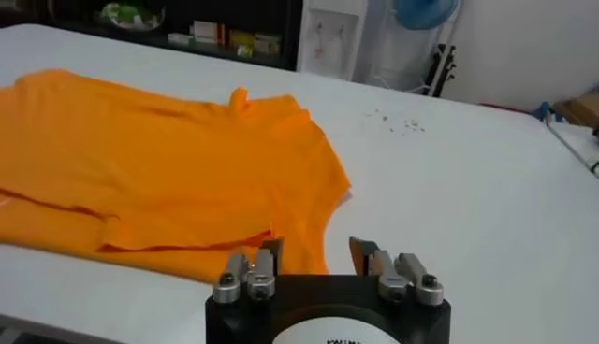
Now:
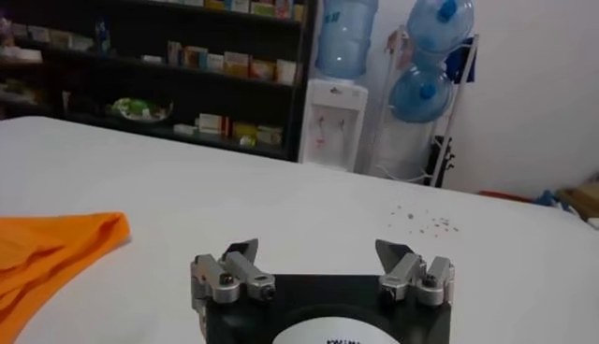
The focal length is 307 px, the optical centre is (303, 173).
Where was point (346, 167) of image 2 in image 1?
[345, 77]
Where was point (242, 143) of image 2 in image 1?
[240, 53]
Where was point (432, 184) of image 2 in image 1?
[430, 95]
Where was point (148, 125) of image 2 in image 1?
[141, 34]
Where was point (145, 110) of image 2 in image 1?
[136, 17]
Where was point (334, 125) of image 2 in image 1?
[333, 33]
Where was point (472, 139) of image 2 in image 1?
[476, 48]
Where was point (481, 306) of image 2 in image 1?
[423, 184]
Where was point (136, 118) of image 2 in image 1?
[127, 26]
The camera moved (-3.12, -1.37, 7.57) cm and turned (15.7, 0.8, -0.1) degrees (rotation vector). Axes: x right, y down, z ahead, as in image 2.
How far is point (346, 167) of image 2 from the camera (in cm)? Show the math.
Match in image 1: (345, 77)
Lens distortion: small
With the camera's turn undone = (345, 77) rotated by (-15.7, -0.8, 0.1) degrees = (339, 164)
Disparity in x = 339 - 346 = -7 px, too small to triangulate
Depth by eye ~ 162.3 cm
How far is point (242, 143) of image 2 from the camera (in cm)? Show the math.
Match in image 1: (240, 53)
Lens distortion: small
With the camera's turn undone = (240, 53) rotated by (-15.7, -0.8, 0.1) degrees = (240, 142)
Disparity in x = 240 - 242 = -2 px, too small to triangulate
Depth by eye ~ 174.8 cm
